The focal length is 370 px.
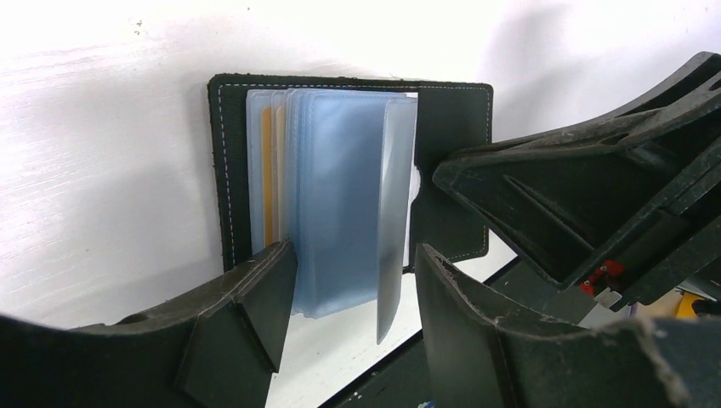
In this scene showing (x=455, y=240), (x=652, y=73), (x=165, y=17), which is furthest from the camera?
(x=652, y=73)

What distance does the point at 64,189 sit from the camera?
112mm

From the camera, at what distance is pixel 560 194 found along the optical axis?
6.18 inches

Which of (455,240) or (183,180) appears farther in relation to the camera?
(455,240)

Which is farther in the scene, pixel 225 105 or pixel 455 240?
pixel 455 240

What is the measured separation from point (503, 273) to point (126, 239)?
0.808ft

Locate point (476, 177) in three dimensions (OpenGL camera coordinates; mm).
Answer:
(53, 15, -177)

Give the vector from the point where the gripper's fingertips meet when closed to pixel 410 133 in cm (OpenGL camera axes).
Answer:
(2.4, 4.9, -0.8)

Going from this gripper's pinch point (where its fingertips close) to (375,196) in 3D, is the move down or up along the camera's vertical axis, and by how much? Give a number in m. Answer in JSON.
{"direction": "up", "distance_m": 0.021}

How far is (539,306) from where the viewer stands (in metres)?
0.325

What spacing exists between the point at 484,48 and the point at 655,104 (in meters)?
0.089

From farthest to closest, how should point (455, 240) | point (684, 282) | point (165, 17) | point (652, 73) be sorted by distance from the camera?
point (652, 73), point (455, 240), point (684, 282), point (165, 17)

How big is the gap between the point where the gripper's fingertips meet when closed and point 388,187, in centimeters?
2.9

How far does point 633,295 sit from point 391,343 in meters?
0.129

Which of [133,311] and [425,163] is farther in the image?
[425,163]

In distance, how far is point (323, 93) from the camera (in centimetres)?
13.2

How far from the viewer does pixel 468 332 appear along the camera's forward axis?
0.068 metres

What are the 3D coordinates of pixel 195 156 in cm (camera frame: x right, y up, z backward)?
(-6.1, 1.8, -13.1)

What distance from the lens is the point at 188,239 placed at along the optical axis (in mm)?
137

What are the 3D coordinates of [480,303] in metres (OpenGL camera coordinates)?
(0.026, -0.022, -0.083)

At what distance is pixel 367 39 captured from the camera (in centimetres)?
16.0

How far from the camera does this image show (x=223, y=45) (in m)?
0.128

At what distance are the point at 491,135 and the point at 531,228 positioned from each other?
0.071 m

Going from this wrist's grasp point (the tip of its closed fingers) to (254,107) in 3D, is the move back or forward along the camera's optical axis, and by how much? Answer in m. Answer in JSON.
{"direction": "back", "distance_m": 0.019}

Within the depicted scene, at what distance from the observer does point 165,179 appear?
128 mm

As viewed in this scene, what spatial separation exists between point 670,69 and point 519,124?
262mm

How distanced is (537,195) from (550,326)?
0.364 ft
